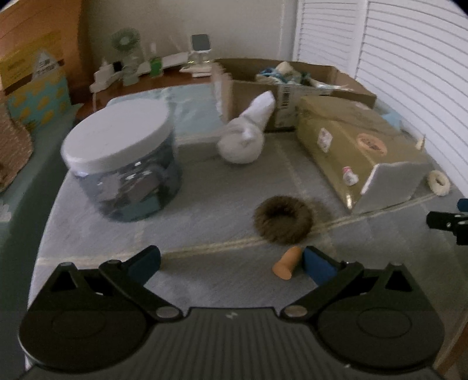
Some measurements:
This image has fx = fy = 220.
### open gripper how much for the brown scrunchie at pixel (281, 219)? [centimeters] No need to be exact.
About 5 cm, judging by the image.

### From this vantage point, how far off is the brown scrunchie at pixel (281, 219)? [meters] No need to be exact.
I'd estimate 0.17 m.

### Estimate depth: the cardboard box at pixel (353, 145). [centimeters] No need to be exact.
About 16 cm from the camera.

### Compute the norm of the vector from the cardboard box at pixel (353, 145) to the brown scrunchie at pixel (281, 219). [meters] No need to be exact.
0.09 m

